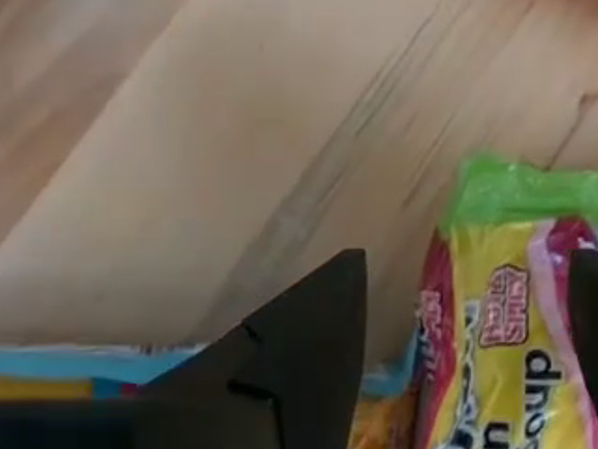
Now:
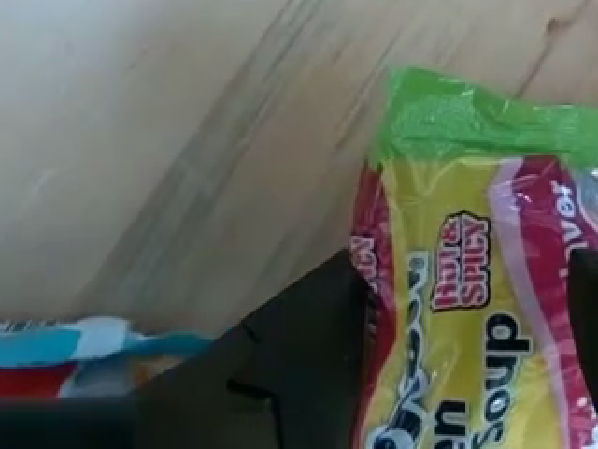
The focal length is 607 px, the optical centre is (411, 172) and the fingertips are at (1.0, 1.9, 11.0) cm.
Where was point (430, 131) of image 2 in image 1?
[484, 201]
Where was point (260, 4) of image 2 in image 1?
[346, 87]
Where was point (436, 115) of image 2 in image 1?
[488, 188]
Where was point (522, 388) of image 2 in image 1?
[555, 411]
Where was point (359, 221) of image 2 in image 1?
[428, 278]
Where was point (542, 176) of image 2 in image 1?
[571, 233]
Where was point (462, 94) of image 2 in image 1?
[509, 169]
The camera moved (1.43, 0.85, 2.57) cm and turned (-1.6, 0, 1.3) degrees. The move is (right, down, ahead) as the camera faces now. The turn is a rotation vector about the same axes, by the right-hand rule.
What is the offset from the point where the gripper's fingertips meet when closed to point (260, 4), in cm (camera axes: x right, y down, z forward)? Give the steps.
In image 1: (346, 87)
Lens distortion: small
Without the rotation = (346, 87) rotated by (1.6, 0, -1.3) degrees = (344, 71)
Disparity in x = 344 − 260 = 84 px
Pixels from centre = 344 − 411 = -67 px
Depth = (focal length × move right − pixels from centre × move ahead) / disparity = (607 × 1.43 − (-67) × 2.57) / 84 = (868.01 − (-172.19)) / 84 = 1040.2 / 84 = 12.4 cm
Right of the camera = (x − centre x) × depth / focal length = (260 − 411) × 12.4 / 607 = -3.1 cm
Down from the camera = (y − centre y) × depth / focal length = (4 − 172) × 12.4 / 607 = -3.4 cm
From the fingertips = (right, down, depth) − fingertips = (-3.1, -3.4, 12.4) − (1.0, 1.9, 11.0) = (-4.1, -5.3, 1.4) cm
Is that point where the fingertips would close? no
